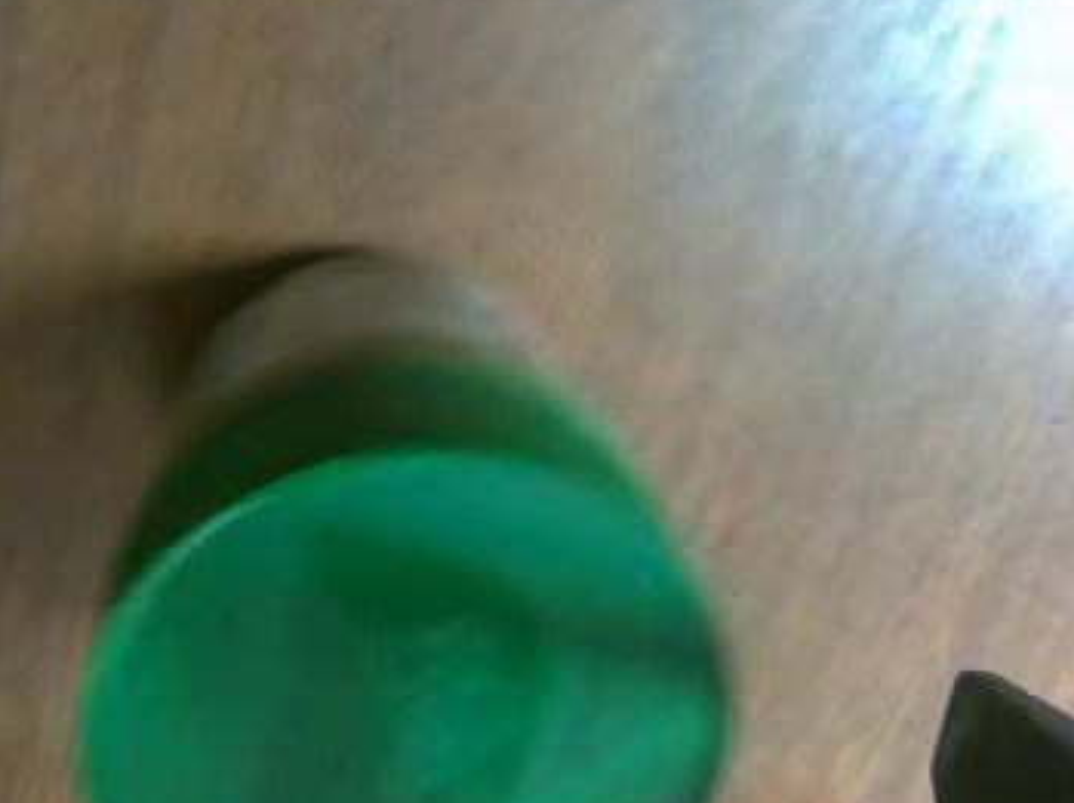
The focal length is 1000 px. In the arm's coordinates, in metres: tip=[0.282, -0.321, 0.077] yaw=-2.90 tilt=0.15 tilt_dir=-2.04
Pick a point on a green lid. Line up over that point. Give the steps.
Green lid: at (407, 641)
Going straight down, the gripper lands at: (422, 700)
Error right in the picture ~ -0.001 m
Error up in the picture ~ 0.007 m
Picture right, in the arm's axes = (cos(yaw), sin(yaw)) = (cos(-2.90), sin(-2.90)) = (-0.971, -0.239)
Picture up, in the arm's axes = (-sin(yaw), cos(yaw)) = (0.239, -0.971)
Move = error right * picture right + error up * picture up = -0.001 * (-0.971, -0.239) + 0.007 * (0.239, -0.971) = (0.003, -0.007) m
Goal = tip + move = (0.282, -0.321) + (0.003, -0.007) = (0.285, -0.328) m
Distance to move = sqrt(0.003**2 + (-0.007)**2) = 0.008 m
Lined up to begin with (within 0.02 m)? 0.008 < 0.02, so yes
